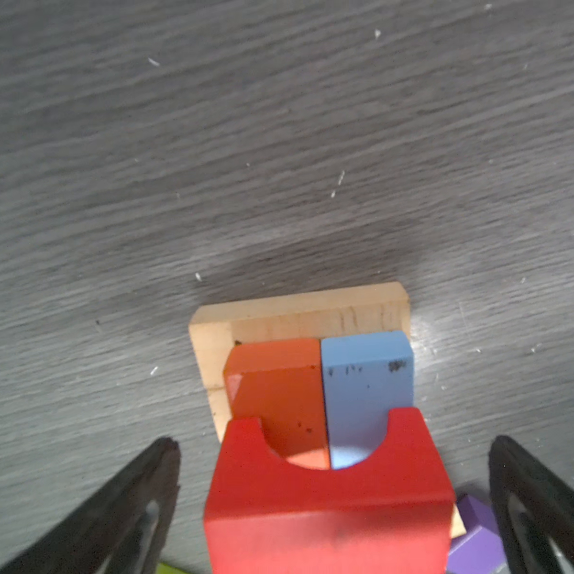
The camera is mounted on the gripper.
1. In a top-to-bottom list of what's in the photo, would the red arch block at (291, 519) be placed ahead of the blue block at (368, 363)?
No.
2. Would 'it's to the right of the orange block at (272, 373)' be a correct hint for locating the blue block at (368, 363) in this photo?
Yes.
